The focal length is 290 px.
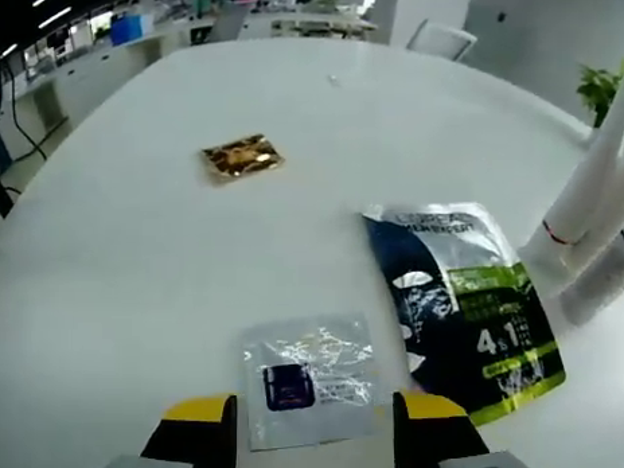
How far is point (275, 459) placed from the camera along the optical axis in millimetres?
96

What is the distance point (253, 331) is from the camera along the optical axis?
0.14m

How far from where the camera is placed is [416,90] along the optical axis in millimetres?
441

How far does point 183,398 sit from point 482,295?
18.4 centimetres

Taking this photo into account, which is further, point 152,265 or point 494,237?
point 494,237

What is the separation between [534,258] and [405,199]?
0.407 ft

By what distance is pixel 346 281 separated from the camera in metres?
0.16

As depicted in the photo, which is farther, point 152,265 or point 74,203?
point 74,203

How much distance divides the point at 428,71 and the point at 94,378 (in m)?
0.81

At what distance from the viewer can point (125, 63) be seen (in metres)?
1.65

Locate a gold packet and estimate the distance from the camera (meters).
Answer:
(240, 156), 0.246 meters

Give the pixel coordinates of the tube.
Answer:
(599, 166)

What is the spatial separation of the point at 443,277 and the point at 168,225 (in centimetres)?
19.0

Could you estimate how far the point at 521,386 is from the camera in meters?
0.12

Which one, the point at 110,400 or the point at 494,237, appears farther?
the point at 494,237

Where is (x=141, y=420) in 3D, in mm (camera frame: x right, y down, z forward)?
(-85, 89, 100)

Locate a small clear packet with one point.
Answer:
[308, 381]

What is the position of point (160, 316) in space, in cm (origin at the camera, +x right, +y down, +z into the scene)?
(-8.6, 4.4, 14.0)

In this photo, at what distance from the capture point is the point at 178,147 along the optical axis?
0.861ft

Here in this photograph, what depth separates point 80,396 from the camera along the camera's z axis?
3.93 inches
